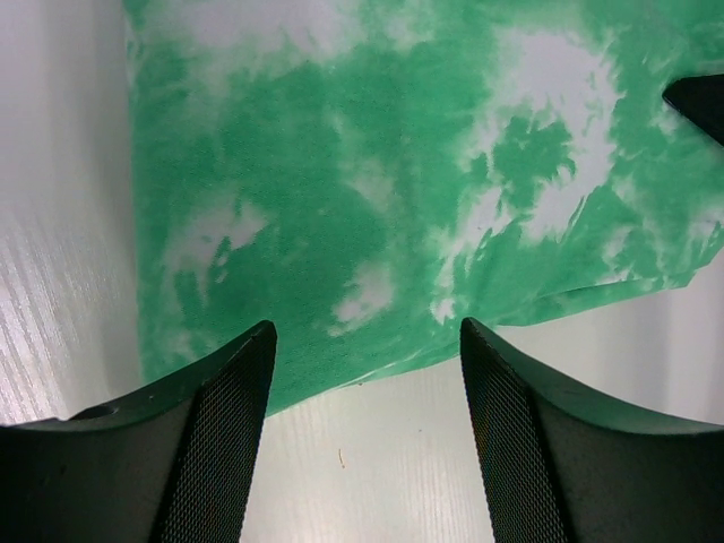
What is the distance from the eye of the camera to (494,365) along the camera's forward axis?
0.106 meters

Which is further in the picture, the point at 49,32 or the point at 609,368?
the point at 609,368

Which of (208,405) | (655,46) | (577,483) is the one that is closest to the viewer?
(577,483)

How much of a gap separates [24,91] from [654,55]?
309 mm

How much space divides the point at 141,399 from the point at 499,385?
7.6 centimetres

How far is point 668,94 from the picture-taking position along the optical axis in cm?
26.2

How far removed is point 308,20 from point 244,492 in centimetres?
15.6

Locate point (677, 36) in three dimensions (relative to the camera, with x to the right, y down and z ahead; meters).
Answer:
(0.175, -0.132, 0.256)

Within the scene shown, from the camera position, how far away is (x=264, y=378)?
5.11 inches

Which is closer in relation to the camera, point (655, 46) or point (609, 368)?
point (655, 46)

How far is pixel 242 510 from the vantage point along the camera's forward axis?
0.107 metres

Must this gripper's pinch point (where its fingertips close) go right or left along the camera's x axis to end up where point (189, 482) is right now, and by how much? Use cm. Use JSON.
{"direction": "left", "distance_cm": 3.2}

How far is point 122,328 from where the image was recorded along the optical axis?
167mm

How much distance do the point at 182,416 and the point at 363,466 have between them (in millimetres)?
190

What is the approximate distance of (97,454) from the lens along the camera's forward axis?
5.1cm

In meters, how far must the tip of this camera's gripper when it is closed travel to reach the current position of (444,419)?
0.145

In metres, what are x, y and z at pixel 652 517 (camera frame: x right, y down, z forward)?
(0.033, 0.031, 0.052)

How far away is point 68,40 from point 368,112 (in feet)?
0.355

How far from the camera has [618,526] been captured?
5.8cm

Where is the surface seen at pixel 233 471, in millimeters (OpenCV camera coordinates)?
(-34, 49, 101)

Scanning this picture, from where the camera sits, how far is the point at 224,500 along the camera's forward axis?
94mm

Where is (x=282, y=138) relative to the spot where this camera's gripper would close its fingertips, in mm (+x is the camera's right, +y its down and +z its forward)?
(-34, -65, 14)

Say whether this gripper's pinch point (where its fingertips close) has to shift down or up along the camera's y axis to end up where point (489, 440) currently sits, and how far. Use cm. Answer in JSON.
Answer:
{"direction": "down", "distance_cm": 2.7}

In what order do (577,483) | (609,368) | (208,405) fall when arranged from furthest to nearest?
(609,368)
(208,405)
(577,483)

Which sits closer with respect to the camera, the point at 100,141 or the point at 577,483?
the point at 577,483

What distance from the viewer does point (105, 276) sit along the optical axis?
0.163 metres
